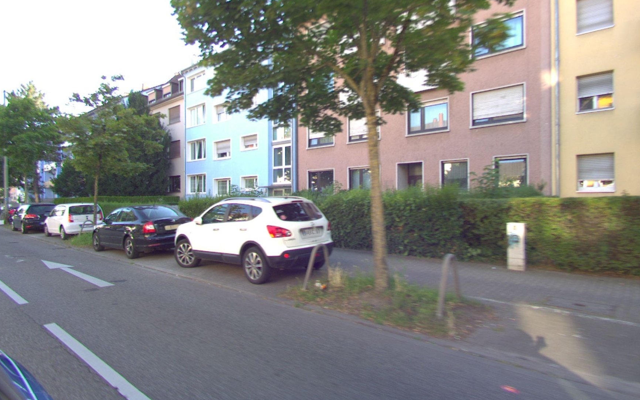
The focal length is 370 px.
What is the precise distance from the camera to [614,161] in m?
12.7

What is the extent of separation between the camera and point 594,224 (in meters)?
7.22

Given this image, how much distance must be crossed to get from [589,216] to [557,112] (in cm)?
827

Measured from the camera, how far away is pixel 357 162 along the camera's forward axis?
1950cm

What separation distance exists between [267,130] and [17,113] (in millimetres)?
14947

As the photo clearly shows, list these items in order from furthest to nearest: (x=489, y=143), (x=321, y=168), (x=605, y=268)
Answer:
(x=321, y=168), (x=489, y=143), (x=605, y=268)

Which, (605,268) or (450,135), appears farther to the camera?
(450,135)

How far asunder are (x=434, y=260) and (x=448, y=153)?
335 inches

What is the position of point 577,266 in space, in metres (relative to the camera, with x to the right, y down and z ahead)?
(5.11, 1.29, 7.40)

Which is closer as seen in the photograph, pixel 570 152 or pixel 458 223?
pixel 458 223

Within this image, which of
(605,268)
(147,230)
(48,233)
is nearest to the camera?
(605,268)

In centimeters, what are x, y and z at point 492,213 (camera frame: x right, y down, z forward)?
(381, 30, 820)

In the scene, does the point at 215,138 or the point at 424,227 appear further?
the point at 215,138

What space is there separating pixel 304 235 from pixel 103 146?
459 inches

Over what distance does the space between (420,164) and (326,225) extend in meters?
12.1

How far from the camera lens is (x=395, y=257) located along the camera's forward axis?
31.2 ft

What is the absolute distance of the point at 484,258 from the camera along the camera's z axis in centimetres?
864

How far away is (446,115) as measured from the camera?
1690 centimetres

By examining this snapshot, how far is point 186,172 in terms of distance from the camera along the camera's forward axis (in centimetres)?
3066

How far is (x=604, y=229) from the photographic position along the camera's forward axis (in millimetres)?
7252

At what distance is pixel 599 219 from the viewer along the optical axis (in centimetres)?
693

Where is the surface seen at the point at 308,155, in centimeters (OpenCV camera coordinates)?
(-67, -257, 2173)

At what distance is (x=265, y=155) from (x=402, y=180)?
9838 millimetres
